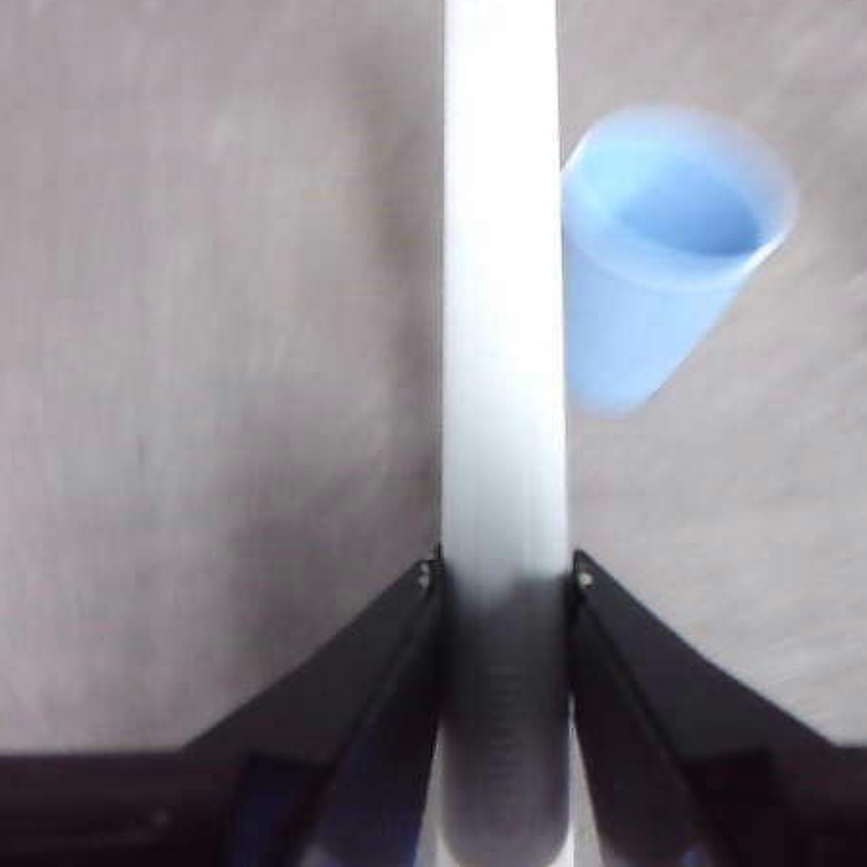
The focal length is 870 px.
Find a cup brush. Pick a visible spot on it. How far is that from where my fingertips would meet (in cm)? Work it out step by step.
Where the fingertips would meet: pixel (504, 581), depth ≈ 13.3 cm
Cup brush: pixel (504, 327), depth ≈ 11.9 cm
Forward = object depth - fingertip depth = 11.9 - 13.3 = -1.4 cm
Right of the fingertips ≈ 0.0 cm
Down from the fingertips ≈ -3.7 cm
Total distance = √(forward² + right² + down²) = √((-1.4)² + 0.0² + (-3.7)²) = 4.0 cm
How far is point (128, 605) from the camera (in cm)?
31.7
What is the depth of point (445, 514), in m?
0.12
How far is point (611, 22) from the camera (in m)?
0.58
